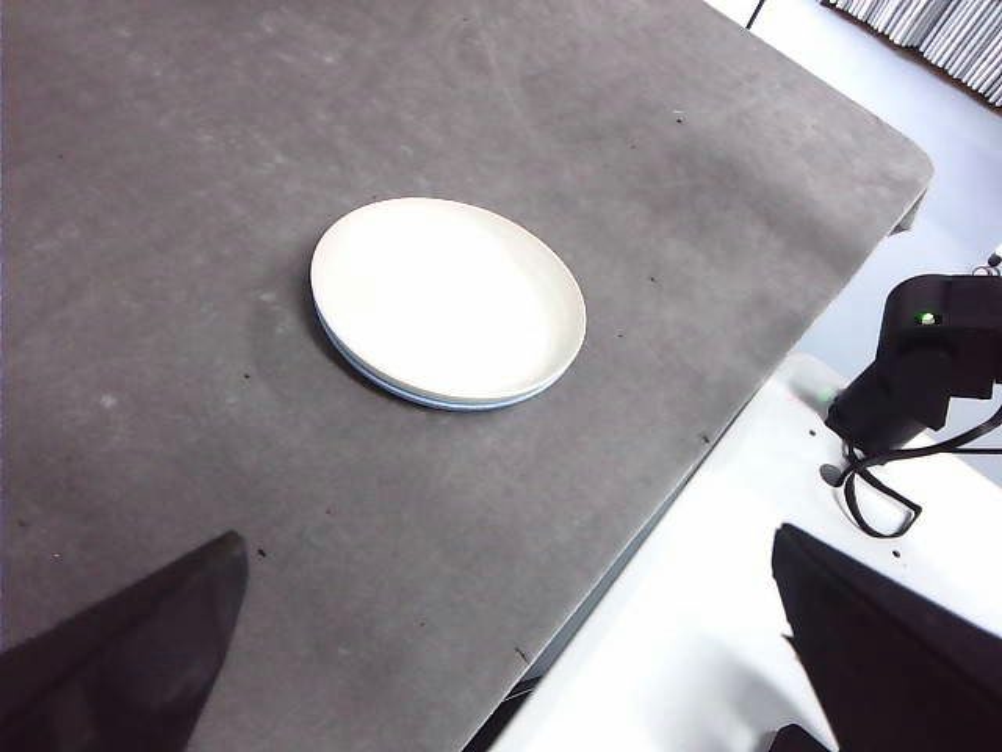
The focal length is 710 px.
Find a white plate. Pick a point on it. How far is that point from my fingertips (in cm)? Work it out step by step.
Where the fingertips would meet: at (518, 547), depth ≈ 12.3 cm
White plate: at (443, 296), depth ≈ 54.1 cm
Ahead = object depth - fingertip depth = 54.1 - 12.3 = 41.8 cm
Right of the fingertips ≈ -5.4 cm
Down from the fingertips ≈ -9.1 cm
Distance = sqrt(ahead^2 + right^2 + down^2) = sqrt(41.8^2 + (-5.4)^2 + (-9.1)^2) = 43.1 cm
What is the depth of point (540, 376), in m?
0.511
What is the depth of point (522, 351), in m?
0.528
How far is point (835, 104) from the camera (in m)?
0.905
